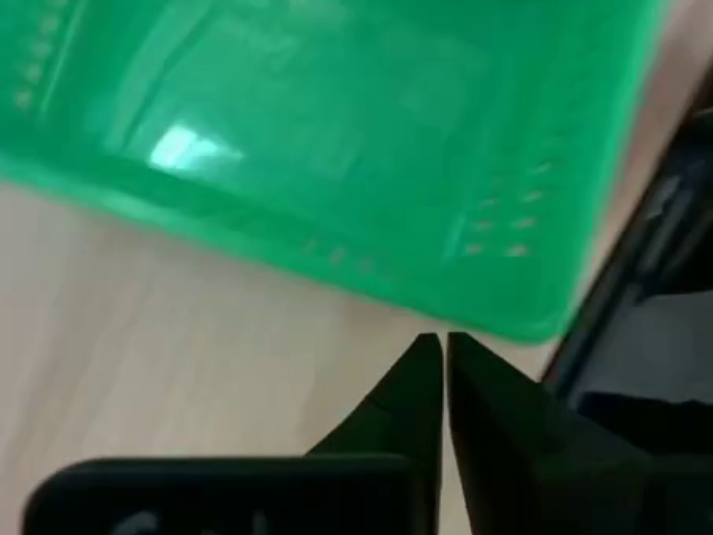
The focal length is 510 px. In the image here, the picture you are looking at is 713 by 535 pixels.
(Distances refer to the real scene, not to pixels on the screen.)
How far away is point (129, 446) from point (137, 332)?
0.044m

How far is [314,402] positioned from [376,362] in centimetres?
3.1

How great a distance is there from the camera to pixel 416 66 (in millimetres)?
200

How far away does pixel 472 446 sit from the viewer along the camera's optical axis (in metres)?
0.082

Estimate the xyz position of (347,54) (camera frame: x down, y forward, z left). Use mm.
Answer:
(-83, 199, 3)

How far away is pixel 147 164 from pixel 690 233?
219 millimetres

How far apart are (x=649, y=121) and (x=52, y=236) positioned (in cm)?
26.0

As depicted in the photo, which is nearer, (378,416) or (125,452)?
(378,416)

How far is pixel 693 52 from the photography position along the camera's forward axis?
22.3cm

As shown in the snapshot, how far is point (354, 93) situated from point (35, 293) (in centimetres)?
15.0

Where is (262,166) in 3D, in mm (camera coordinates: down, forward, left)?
(-39, 197, 36)

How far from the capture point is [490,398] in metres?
0.073

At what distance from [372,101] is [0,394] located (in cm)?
18.7

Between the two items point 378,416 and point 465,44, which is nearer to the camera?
point 378,416

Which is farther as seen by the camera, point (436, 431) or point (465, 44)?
point (465, 44)

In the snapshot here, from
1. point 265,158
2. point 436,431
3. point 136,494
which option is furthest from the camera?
point 265,158

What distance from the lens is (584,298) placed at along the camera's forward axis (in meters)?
0.222

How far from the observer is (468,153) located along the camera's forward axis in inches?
7.88

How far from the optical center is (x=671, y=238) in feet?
0.706

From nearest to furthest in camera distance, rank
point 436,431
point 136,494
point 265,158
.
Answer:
1. point 136,494
2. point 436,431
3. point 265,158

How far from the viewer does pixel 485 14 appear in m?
0.200

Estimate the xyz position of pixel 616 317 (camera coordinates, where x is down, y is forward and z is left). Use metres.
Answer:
(0.023, 0.222, -0.118)

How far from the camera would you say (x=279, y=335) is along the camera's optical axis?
0.704 feet
